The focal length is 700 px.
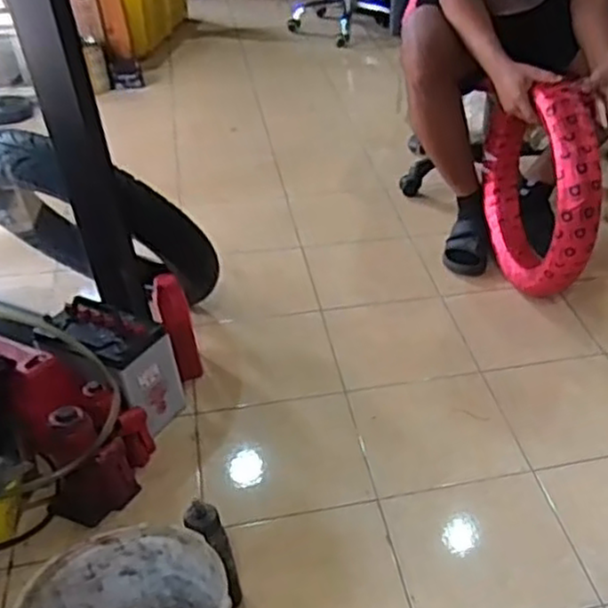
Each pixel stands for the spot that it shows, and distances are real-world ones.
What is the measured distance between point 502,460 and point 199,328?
2.351ft

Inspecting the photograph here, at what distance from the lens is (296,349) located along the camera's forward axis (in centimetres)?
153.0

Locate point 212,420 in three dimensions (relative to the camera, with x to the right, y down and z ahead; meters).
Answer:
(-0.171, 0.229, 1.376)

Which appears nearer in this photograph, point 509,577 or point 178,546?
point 178,546

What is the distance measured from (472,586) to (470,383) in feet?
1.58

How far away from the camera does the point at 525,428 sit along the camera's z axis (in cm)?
129.6

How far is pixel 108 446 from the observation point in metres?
1.17

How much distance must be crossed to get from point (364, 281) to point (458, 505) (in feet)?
2.34

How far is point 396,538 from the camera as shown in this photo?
1.11 meters

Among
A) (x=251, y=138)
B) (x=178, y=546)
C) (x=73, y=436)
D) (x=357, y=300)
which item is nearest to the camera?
(x=178, y=546)

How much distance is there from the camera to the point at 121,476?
120.2 cm

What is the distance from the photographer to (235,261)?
6.021 feet

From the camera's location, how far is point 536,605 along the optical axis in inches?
38.81

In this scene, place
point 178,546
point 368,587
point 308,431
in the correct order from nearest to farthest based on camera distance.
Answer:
point 178,546 < point 368,587 < point 308,431

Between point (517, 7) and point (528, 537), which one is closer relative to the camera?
point (528, 537)

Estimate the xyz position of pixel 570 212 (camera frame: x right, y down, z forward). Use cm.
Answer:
(53.3, -18.5, 138.1)

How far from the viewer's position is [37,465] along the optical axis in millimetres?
1271

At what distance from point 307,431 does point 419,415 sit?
222 mm

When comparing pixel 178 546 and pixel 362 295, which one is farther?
pixel 362 295

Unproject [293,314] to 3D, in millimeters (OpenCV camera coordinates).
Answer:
(-17, 29, 1632)

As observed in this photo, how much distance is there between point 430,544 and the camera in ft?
3.59

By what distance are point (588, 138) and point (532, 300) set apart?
408 millimetres

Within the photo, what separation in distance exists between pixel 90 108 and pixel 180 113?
1462mm
